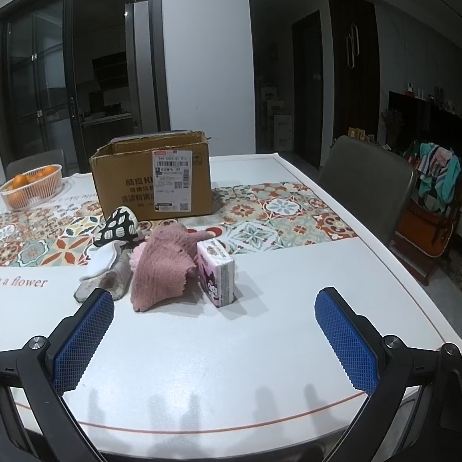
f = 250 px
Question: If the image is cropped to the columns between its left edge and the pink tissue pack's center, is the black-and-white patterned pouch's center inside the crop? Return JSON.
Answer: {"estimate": "yes"}

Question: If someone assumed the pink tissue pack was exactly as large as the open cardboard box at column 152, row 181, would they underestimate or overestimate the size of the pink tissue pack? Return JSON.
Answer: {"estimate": "overestimate"}

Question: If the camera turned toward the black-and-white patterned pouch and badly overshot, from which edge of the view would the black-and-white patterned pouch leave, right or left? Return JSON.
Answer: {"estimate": "right"}

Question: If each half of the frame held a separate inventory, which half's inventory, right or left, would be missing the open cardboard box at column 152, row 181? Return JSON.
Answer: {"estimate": "right"}

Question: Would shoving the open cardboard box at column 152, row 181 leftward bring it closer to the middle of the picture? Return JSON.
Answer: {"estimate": "no"}

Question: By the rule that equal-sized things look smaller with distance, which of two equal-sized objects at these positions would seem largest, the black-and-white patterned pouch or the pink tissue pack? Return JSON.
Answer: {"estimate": "the pink tissue pack"}

